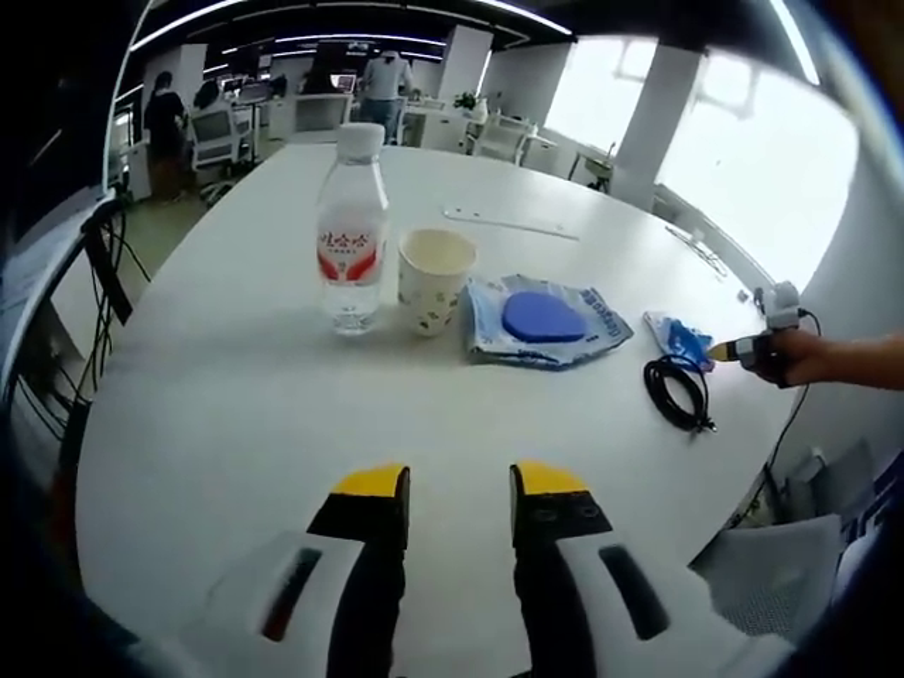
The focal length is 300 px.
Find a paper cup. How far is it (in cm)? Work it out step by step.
Location: (438, 257)
Edges: (434, 335), (438, 230)
Size in the image = sqrt((438 - 434)^2 + (335 - 230)^2) = 105 px
Actual size: about 9.7 cm
Depth = focal length * actual size / size in the image = 300 * 9.7 / 105 = 27.7 cm
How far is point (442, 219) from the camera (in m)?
0.465
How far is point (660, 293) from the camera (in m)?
0.511
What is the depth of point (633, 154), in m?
2.349
